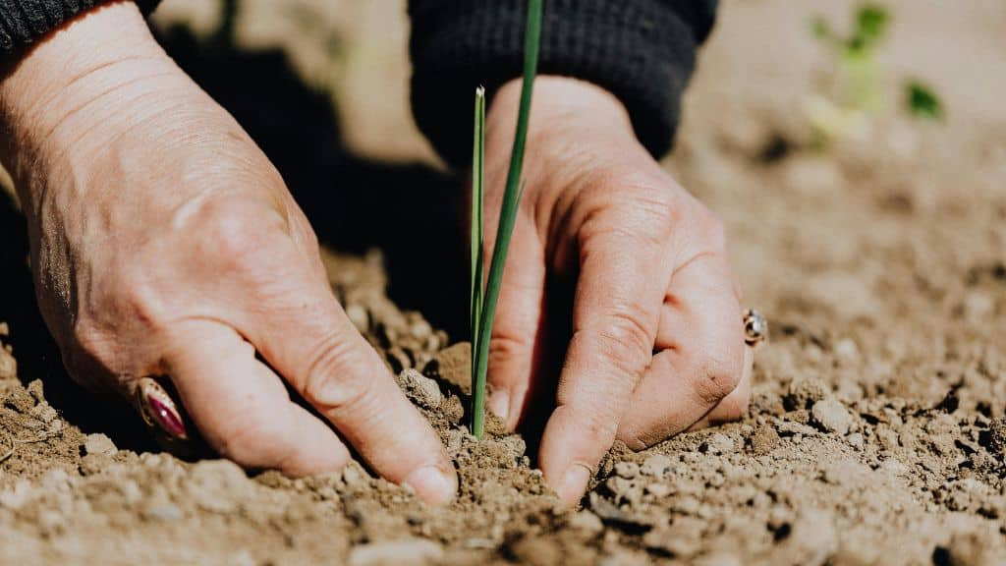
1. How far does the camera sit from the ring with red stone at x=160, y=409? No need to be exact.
306 millimeters.
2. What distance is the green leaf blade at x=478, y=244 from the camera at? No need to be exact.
325 millimeters.
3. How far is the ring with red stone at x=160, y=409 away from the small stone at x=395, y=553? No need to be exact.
75 millimeters.
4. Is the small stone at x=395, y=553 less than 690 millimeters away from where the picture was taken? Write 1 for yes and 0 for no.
1
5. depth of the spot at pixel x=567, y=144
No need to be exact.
398 millimeters.
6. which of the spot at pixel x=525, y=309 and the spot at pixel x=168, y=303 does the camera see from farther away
The spot at pixel x=525, y=309.
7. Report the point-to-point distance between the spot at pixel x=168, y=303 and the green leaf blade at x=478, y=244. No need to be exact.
83 millimeters.
